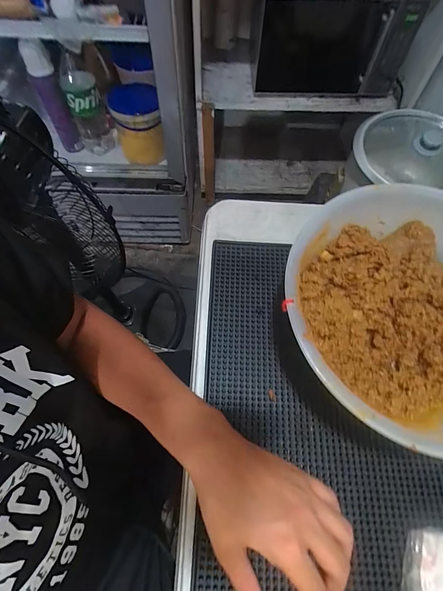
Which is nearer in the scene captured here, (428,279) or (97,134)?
(428,279)

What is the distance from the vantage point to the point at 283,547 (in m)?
0.222

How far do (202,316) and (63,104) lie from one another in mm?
874

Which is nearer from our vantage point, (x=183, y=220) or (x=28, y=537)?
(x=28, y=537)

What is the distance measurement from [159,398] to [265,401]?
11.2cm

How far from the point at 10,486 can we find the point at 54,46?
97.1 cm

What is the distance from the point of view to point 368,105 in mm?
1016

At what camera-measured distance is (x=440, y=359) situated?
30.8cm

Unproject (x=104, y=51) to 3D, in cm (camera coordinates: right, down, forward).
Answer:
(-34.3, -71.6, 91.6)

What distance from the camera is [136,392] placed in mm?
310

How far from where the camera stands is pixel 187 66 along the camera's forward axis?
1.001 m

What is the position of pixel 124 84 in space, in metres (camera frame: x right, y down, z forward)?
(-0.301, -0.652, 0.962)

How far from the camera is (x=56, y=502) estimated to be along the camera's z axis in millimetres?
291

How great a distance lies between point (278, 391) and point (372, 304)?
137mm

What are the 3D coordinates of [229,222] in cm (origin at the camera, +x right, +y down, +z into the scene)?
(1.1, -9.9, 42.3)

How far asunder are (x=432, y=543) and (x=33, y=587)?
0.350m

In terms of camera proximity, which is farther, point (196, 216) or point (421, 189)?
point (196, 216)

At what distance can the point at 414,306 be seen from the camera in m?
0.320

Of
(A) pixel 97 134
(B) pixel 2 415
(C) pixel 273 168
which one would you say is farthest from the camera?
(C) pixel 273 168

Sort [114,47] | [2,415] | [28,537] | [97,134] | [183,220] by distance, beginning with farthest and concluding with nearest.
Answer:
[183,220]
[97,134]
[114,47]
[28,537]
[2,415]

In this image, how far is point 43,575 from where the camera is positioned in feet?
0.916

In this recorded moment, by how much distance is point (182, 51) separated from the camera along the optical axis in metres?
0.986

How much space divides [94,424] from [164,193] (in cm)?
84.0
